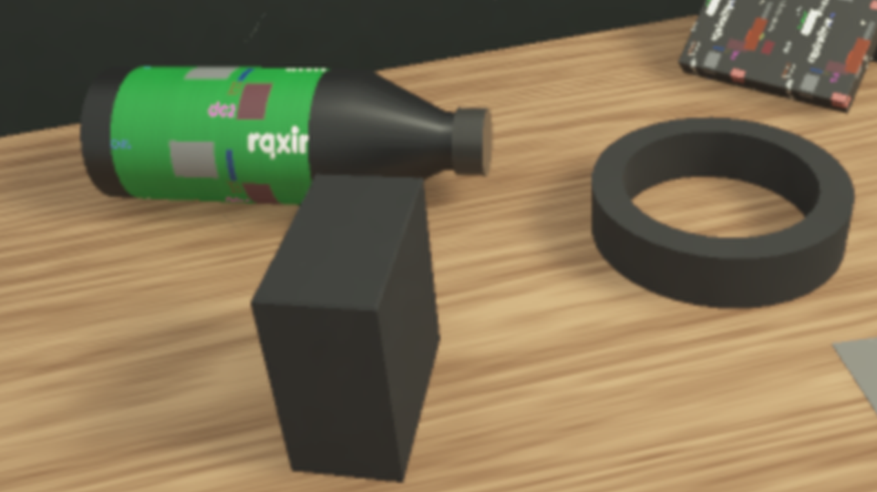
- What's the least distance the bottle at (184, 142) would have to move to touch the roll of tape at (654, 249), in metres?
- 0.045 meters
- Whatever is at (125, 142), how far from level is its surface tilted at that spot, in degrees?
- 67 degrees
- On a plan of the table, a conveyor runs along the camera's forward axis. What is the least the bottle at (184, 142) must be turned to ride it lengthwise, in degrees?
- 76 degrees
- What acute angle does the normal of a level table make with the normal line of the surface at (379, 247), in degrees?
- 0 degrees
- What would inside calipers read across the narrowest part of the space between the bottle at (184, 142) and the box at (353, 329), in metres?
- 0.062 meters
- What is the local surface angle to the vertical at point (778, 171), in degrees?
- 0 degrees
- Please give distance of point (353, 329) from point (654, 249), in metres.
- 0.138 meters
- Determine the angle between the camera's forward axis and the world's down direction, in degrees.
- 53 degrees
